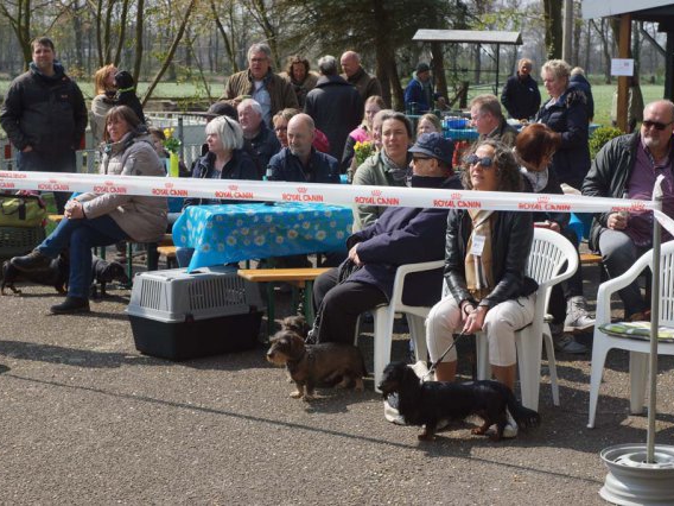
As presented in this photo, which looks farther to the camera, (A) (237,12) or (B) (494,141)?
(A) (237,12)

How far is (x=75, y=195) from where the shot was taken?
14.9 m

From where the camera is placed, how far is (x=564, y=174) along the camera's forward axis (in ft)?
50.4

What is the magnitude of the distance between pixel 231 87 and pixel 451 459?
1176 centimetres

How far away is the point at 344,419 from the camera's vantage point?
9652mm

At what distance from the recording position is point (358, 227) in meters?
12.3

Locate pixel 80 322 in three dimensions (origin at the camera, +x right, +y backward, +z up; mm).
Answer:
(-1782, -13715, -482)

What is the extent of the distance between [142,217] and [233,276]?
2.01 m

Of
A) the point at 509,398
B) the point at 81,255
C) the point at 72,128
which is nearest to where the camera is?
the point at 509,398

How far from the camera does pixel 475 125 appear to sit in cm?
1350

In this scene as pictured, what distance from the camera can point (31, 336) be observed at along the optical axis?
42.5ft

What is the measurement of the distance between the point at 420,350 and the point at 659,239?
363 centimetres

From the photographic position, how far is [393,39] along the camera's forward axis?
157 feet

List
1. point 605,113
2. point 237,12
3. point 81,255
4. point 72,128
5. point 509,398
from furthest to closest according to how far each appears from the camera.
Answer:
point 605,113
point 237,12
point 72,128
point 81,255
point 509,398

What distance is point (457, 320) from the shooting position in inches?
376

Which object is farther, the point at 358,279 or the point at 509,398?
the point at 358,279

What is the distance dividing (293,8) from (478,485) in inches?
1592

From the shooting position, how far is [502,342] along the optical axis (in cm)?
922

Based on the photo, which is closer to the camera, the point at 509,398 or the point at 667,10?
the point at 509,398

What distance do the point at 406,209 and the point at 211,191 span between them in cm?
107

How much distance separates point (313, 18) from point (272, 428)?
38.8 metres

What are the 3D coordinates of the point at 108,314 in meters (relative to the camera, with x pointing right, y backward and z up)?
(-1.63, -14.15, -0.44)

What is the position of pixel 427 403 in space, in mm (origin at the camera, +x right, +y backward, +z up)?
(406, -8836, -671)
